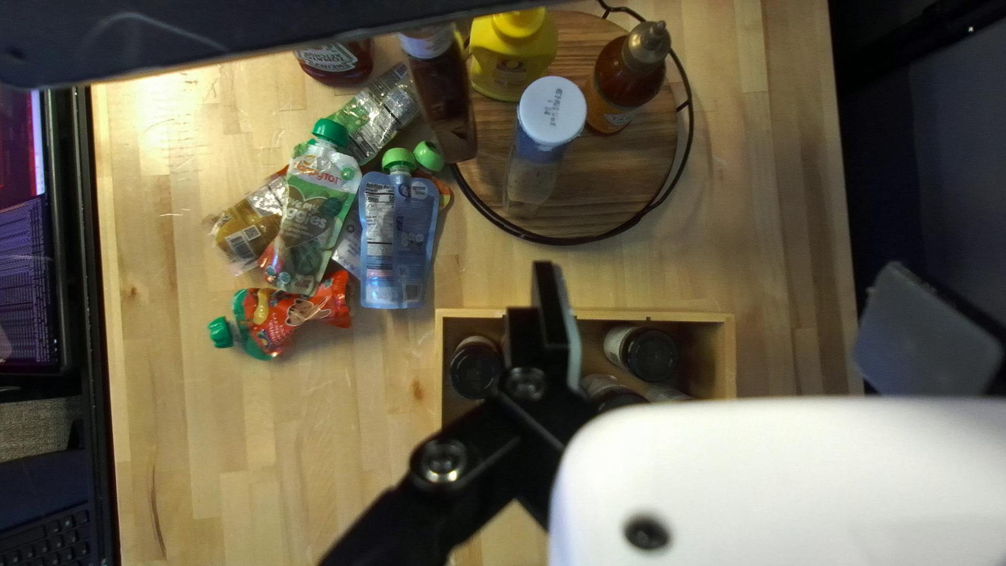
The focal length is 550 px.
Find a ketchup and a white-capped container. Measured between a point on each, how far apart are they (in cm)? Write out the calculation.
Ketchup: at (337, 63), depth: about 50.8 cm
White-capped container: at (553, 102), depth: about 33.4 cm
Gap across the image: about 20.2 cm
Depth gap = 50.8 - 33.4 = 17.4 cm
Total distance = sqrt(gap across the image^2 + depth gap^2) = sqrt(20.2^2 + 17.4^2) = 26.7 cm
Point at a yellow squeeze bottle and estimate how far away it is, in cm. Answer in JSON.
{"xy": [515, 36], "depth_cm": 40.5}
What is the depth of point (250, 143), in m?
0.555
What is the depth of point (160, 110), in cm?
55.3
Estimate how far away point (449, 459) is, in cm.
10.2
